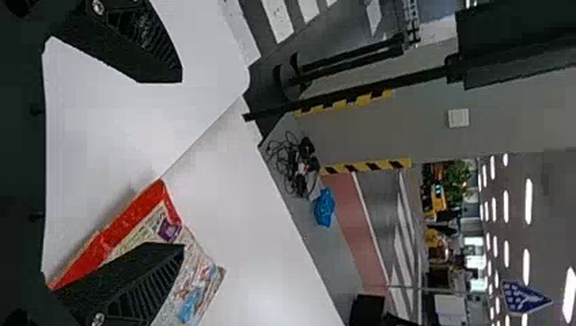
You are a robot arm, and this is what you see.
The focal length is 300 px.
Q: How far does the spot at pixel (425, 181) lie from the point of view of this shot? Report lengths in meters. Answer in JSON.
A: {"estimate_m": 10.85}
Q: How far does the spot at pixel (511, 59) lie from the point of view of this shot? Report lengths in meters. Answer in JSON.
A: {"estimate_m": 1.08}
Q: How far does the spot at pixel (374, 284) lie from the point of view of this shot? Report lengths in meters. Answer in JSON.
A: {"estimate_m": 4.12}
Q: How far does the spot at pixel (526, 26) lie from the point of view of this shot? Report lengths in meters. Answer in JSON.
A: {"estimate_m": 1.09}
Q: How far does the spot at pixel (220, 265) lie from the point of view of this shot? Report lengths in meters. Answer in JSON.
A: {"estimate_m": 0.49}
